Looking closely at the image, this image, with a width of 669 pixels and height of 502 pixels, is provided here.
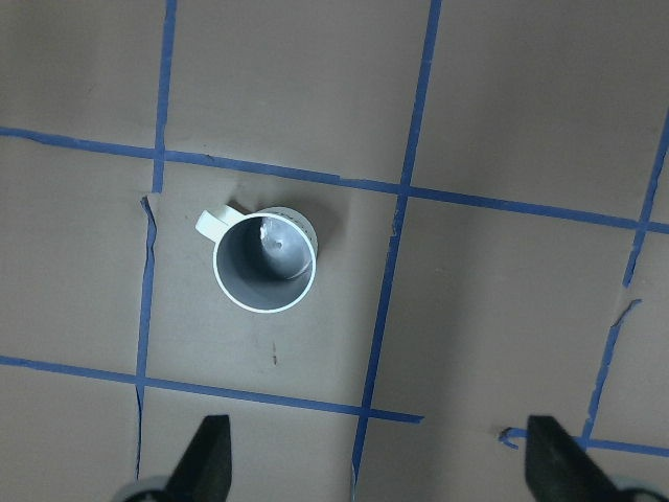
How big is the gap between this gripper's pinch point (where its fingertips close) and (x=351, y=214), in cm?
33.1

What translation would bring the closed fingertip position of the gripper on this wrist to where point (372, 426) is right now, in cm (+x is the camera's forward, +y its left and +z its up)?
(35.8, -2.5, -12.8)

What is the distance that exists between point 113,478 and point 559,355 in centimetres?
49.8

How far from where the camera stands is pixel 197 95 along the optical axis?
45.8 centimetres

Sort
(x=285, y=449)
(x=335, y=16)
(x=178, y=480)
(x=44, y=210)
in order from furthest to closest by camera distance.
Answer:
1. (x=285, y=449)
2. (x=44, y=210)
3. (x=335, y=16)
4. (x=178, y=480)

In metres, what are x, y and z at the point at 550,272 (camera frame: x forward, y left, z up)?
(0.486, -0.214, -0.019)

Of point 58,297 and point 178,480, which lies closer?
point 178,480

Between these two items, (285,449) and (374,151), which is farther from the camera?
(285,449)

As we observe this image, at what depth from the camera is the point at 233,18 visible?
0.45 meters

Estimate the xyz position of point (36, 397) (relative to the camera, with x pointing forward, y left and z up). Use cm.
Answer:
(51.4, 32.1, -15.4)

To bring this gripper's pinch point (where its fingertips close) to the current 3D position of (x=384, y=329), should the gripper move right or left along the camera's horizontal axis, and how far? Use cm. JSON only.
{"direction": "right", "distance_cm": 3.6}

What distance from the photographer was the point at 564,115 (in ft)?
1.50

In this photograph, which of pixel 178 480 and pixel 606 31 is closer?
pixel 178 480

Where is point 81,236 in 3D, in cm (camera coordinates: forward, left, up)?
(48.3, 25.6, 1.6)

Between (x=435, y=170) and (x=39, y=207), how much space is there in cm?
39.1

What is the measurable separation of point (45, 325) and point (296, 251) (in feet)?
0.89

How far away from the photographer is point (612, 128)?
1.510 ft

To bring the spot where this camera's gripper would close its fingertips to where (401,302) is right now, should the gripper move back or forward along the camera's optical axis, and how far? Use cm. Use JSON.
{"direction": "forward", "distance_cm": 33.3}

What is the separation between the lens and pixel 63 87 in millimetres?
457

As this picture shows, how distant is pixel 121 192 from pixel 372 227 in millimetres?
249

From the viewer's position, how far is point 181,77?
455mm

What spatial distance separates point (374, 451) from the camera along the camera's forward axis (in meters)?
0.52

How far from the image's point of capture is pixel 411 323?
0.50m

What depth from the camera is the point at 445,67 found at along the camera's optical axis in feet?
1.48

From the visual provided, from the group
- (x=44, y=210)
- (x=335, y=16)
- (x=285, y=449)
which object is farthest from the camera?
(x=285, y=449)

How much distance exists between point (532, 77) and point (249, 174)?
282mm

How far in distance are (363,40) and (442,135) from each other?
11.5cm
